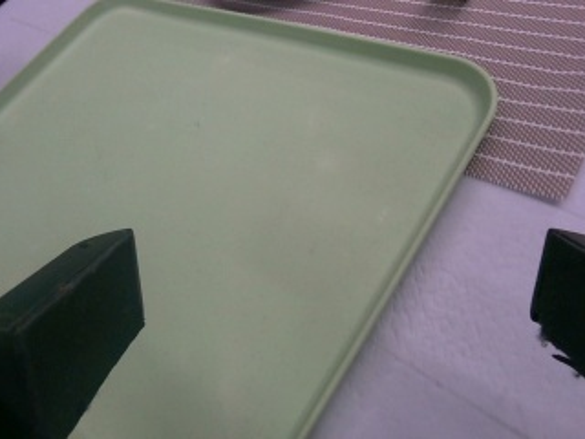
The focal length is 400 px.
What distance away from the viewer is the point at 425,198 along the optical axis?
19.0 centimetres

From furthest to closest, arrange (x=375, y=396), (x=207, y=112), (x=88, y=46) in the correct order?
(x=88, y=46), (x=207, y=112), (x=375, y=396)

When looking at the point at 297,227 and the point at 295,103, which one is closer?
the point at 297,227

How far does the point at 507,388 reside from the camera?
14.7cm

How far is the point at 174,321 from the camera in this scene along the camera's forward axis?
20.0 cm

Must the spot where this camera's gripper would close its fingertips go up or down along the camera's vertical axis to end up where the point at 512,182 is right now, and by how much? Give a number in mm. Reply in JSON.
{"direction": "up", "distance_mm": 24}

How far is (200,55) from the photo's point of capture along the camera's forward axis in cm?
30.1

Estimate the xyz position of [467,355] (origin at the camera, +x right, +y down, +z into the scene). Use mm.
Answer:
(69, 54, 156)

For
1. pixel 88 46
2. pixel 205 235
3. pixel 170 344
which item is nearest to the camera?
pixel 170 344

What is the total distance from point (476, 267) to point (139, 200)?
0.194m

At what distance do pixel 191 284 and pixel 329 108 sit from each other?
128mm

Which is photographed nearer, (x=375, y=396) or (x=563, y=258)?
(x=563, y=258)

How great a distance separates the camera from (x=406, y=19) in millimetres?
257

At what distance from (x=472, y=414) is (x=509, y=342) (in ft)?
0.102

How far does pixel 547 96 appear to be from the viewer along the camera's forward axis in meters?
0.199

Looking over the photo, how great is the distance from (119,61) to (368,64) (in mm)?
214

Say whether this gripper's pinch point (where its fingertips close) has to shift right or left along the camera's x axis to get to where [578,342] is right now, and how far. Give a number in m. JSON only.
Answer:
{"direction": "right", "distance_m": 0.048}

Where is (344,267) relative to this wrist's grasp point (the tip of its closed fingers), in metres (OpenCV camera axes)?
(0.014, 0.016, 0.074)

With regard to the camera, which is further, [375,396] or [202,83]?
[202,83]

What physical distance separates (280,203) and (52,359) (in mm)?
159

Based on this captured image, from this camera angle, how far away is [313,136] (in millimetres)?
230

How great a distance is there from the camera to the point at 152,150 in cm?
26.6

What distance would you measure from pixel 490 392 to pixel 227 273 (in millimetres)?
127

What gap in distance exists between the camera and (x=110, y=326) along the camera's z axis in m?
0.077

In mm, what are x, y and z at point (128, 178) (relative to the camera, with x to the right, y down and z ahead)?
(-107, -27, 261)

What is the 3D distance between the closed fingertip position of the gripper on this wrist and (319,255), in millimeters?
82

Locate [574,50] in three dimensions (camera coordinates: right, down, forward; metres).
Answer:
(0.150, -0.090, 0.207)
